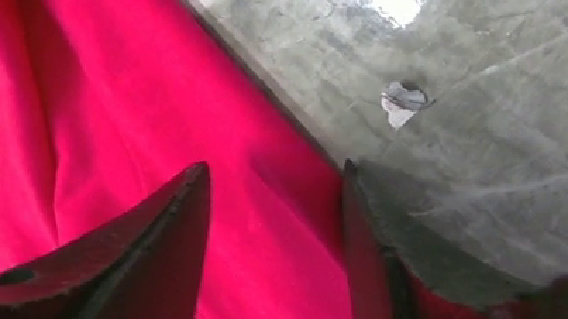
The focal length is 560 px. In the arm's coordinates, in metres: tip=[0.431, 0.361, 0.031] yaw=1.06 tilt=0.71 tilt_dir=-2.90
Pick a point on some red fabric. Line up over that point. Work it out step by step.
Red fabric: at (24, 82)
Spot straight below the gripper: (275, 174)
Offset right in the image: about -0.088 m
Offset up in the image: about 0.014 m
Image right, in the arm's axes = (cos(yaw), sin(yaw)) = (cos(1.06), sin(1.06)) = (0.489, 0.872)
Image up, in the arm's axes = (-sin(yaw), cos(yaw)) = (-0.872, 0.489)
Move = offset right * image right + offset up * image up = -0.088 * (0.489, 0.872) + 0.014 * (-0.872, 0.489) = (-0.055, -0.070) m
Target = tip + move = (0.431, 0.361) + (-0.055, -0.070) = (0.376, 0.291) m
Distance to move = sqrt((-0.055)^2 + (-0.070)^2) = 0.089 m
Lined up to begin with (within 0.02 m)? 0.089 >= 0.02, so no
